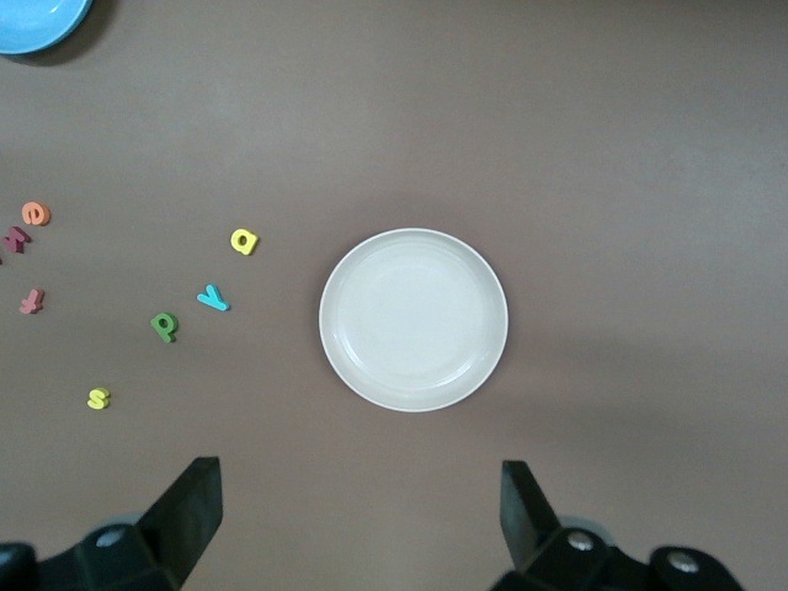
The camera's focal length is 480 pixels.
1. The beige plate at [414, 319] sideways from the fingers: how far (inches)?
1.3 to the right
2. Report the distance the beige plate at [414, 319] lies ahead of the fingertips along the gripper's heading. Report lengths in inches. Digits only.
14.2
